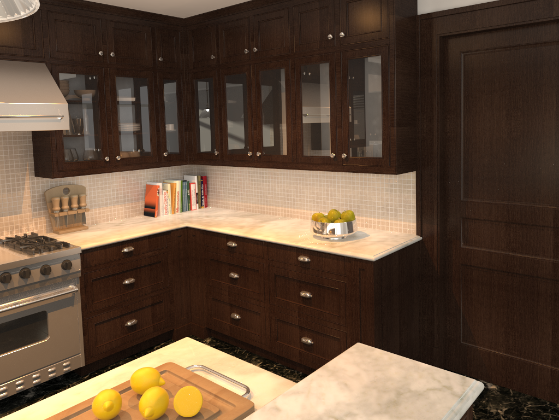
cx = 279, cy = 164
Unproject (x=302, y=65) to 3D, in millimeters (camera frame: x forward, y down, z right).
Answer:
(3349, -683, 161)

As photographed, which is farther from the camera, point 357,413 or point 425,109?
point 425,109

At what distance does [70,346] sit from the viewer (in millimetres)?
3135

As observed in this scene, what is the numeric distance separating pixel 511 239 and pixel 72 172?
2.95 metres

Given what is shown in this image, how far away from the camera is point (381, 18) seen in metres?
2.92

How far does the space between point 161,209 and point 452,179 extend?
2392 millimetres

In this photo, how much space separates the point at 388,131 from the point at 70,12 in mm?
2349

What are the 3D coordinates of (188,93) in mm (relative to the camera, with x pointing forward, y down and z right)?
(4186, -617, -794)

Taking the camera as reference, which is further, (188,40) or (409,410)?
(188,40)

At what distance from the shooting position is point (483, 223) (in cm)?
301

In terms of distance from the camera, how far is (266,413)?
96 cm

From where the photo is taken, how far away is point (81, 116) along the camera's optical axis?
3.49 meters

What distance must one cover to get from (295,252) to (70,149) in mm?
1759

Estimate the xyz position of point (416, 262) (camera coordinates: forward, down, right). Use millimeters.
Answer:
(3176, 644, 905)

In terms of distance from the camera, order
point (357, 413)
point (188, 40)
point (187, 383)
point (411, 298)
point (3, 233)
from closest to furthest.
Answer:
1. point (357, 413)
2. point (187, 383)
3. point (411, 298)
4. point (3, 233)
5. point (188, 40)

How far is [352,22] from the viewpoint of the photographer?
306 centimetres

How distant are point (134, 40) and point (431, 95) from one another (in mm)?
2294

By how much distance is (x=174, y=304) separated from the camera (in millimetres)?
3775

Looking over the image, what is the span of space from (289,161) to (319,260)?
0.81m

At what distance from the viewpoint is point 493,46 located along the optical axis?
287 cm

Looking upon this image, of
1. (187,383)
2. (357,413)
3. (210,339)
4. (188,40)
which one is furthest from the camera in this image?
(188,40)

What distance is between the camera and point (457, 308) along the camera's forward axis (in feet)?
10.3

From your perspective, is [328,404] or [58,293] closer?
[328,404]
